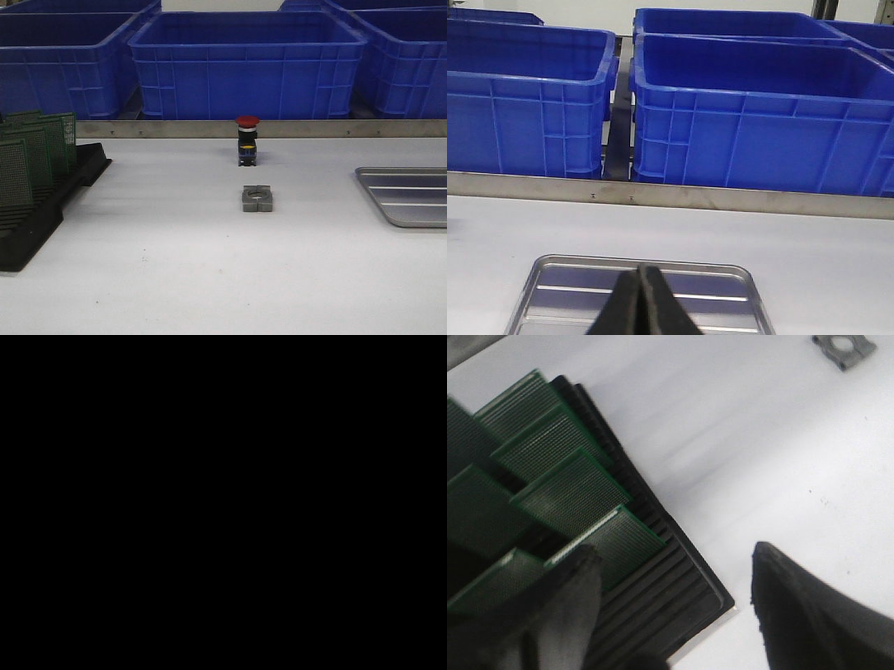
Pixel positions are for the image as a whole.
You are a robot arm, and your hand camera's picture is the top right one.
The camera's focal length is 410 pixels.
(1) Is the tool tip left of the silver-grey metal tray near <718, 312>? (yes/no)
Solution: Yes.
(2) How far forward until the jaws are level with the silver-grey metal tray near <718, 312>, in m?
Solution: Approx. 0.234 m.
